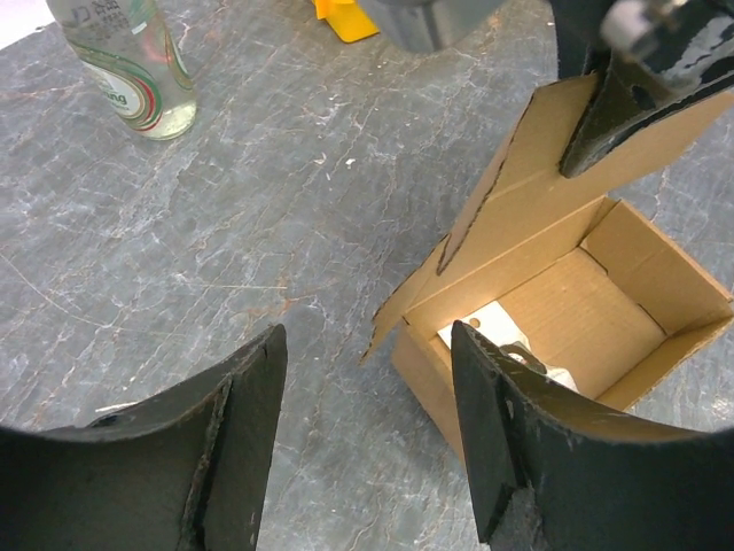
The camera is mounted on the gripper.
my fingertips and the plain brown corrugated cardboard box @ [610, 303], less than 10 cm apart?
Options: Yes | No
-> No
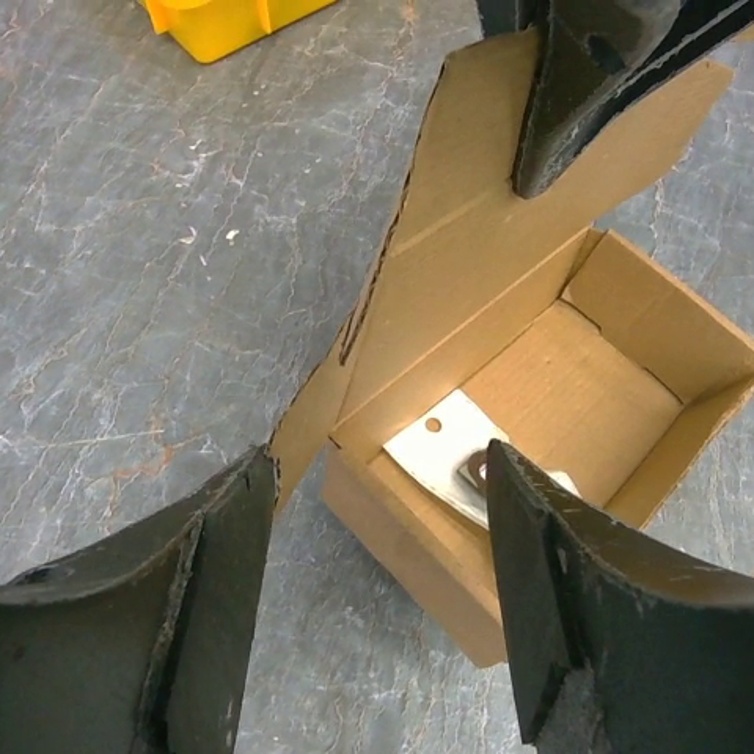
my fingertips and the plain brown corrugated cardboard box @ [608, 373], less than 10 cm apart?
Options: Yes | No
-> No
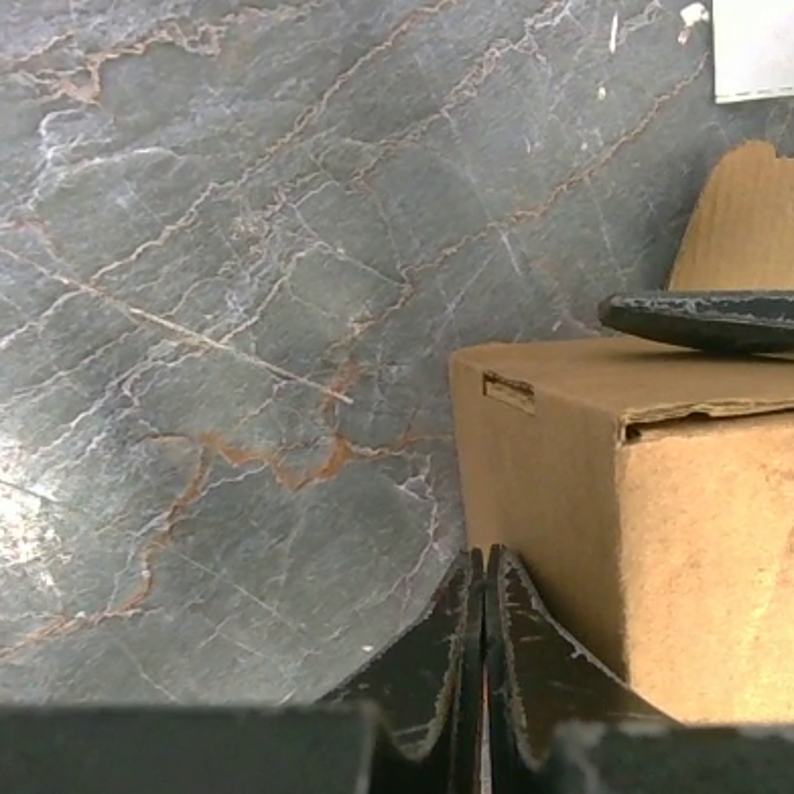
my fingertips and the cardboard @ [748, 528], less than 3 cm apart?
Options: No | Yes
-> No
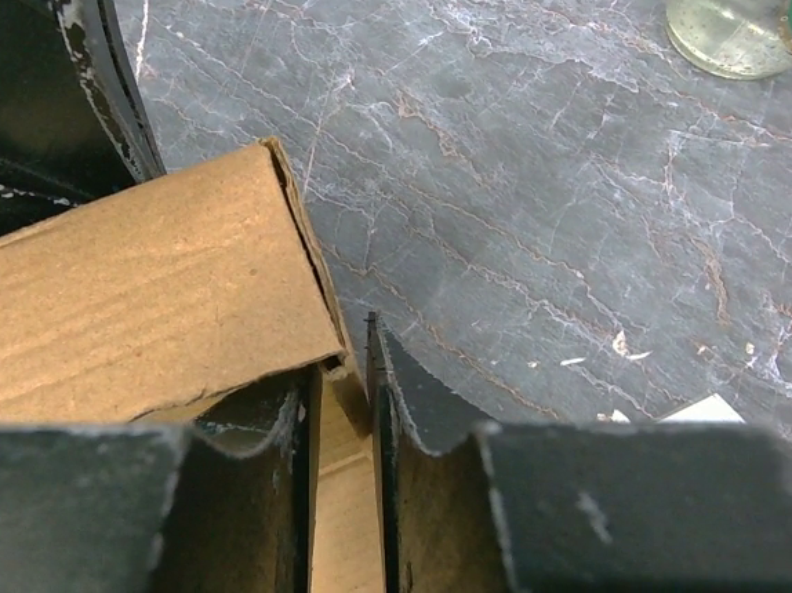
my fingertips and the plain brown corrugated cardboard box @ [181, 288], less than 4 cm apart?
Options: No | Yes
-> No
